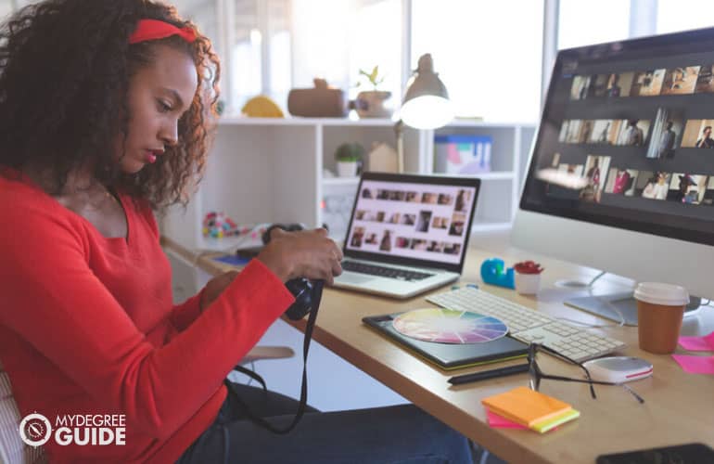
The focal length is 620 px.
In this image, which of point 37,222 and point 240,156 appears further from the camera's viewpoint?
point 240,156

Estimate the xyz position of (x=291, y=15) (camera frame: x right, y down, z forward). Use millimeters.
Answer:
(-533, -1764, 5020)

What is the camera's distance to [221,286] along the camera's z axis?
3.80 ft

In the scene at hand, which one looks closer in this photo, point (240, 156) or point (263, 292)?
point (263, 292)

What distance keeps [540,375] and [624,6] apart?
5.20 ft

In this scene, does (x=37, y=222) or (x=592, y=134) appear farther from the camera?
(x=592, y=134)

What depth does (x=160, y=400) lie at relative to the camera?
0.75 meters

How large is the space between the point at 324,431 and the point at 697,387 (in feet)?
1.72

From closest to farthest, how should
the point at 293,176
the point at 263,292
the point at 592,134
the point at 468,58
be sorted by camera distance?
the point at 263,292 → the point at 592,134 → the point at 293,176 → the point at 468,58

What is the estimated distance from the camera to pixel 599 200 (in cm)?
121

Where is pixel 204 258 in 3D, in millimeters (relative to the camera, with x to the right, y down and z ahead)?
(-400, 69, 1615)

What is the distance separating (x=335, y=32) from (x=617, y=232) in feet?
12.6

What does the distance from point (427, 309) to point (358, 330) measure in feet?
0.52

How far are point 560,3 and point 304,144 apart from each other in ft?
3.38

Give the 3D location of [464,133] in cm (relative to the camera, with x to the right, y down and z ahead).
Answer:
(41, -38, 238)

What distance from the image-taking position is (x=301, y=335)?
6.73 ft

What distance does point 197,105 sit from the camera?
4.00 feet

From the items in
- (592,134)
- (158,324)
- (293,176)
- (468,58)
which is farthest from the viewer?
(468,58)

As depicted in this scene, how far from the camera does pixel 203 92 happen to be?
1.21m

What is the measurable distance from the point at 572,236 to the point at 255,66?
4466mm

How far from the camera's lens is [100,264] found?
87 centimetres

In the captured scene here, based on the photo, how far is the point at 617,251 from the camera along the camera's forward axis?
115cm

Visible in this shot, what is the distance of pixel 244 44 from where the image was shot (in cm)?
521
